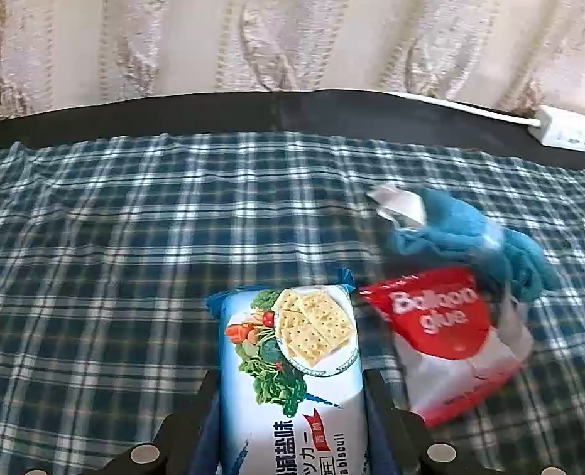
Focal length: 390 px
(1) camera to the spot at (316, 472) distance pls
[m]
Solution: About 0.086 m from the camera.
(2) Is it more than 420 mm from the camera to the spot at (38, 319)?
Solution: no
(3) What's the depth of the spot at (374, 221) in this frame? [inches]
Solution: Depth: 10.0 in.
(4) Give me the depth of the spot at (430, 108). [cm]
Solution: Estimated at 39.3 cm.
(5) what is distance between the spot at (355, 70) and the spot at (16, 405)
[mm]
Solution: approx 401 mm
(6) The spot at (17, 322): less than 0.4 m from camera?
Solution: yes
